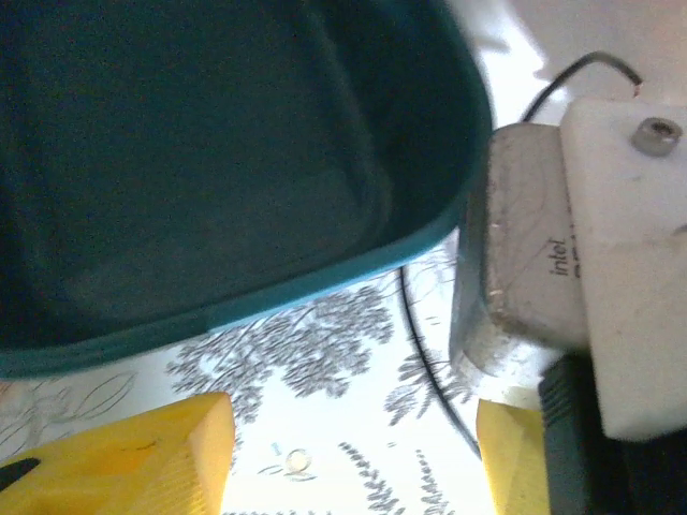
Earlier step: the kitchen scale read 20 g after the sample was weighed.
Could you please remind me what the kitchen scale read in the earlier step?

The kitchen scale read 20 g.

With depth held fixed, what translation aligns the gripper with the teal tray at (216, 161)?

5.4 cm left and 3.4 cm up to line up with the teal tray at (216, 161).

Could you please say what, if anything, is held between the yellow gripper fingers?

Nothing can be seen held between the yellow gripper fingers.

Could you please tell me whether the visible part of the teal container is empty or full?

The visible part of the teal container looks empty.

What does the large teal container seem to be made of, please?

It seems to be made of plastic.

